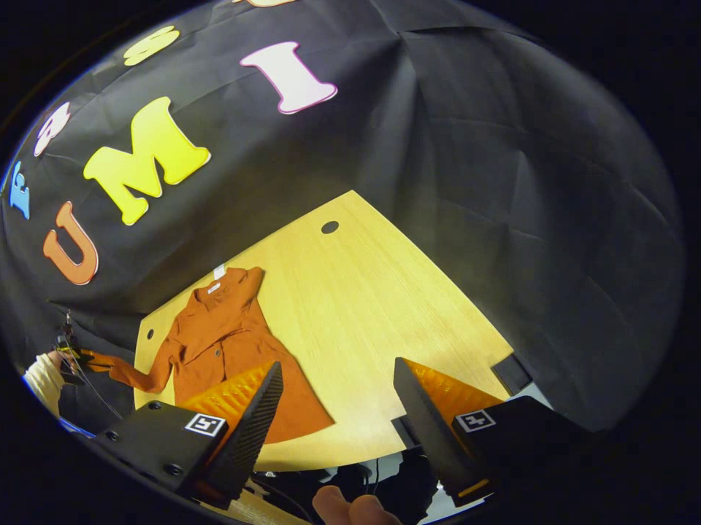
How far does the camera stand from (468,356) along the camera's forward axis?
0.32m

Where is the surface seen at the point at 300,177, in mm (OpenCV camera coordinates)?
(-148, -294, 657)

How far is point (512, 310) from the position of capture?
796mm

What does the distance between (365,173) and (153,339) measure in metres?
1.08

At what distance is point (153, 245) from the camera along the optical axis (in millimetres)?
554

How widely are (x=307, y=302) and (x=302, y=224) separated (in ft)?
1.15

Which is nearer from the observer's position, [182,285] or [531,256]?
[531,256]

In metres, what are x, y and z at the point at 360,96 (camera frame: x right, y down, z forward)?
(0.039, -0.558, 0.526)

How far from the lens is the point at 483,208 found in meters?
0.71

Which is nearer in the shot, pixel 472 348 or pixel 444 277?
pixel 472 348

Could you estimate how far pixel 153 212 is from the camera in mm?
492

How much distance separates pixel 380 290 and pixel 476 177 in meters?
0.57

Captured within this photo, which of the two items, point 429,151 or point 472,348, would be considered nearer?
point 472,348

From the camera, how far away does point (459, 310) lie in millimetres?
385

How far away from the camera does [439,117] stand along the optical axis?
608mm

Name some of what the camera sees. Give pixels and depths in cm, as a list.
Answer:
- rust garment [225, 343]: 49.2 cm

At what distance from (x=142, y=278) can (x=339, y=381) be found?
2.615 ft

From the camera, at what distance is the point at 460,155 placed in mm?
659
